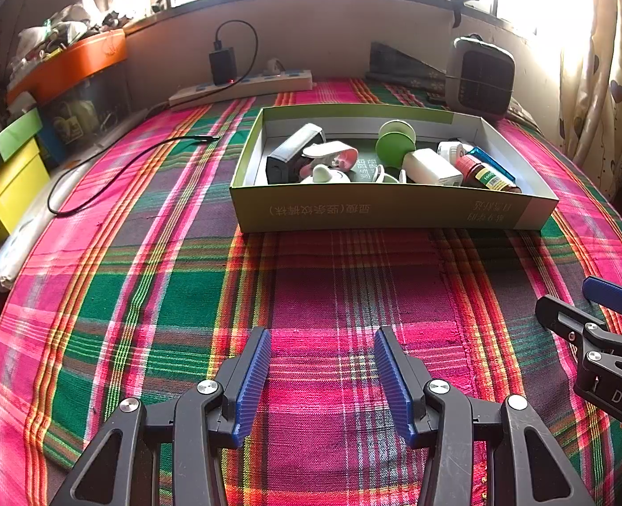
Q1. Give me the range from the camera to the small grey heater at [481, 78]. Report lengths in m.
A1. The small grey heater at [481, 78] sits 0.290 m from the camera.

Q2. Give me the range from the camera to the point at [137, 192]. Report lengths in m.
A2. The point at [137, 192] sits 0.223 m from the camera.

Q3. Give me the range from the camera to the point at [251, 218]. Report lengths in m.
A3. The point at [251, 218] sits 0.163 m from the camera.

